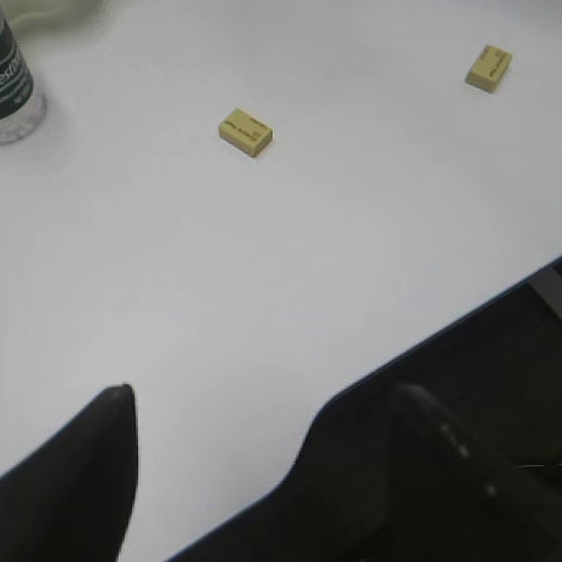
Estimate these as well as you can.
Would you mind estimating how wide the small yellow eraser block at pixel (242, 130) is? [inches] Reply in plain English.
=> The estimated width of the small yellow eraser block at pixel (242, 130) is 0.9in.
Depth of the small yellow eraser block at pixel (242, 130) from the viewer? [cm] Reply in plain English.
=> The small yellow eraser block at pixel (242, 130) appears at a camera distance of 40.2cm.
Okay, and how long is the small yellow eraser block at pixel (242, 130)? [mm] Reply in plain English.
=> Lengthwise, the small yellow eraser block at pixel (242, 130) comes in at around 33mm.
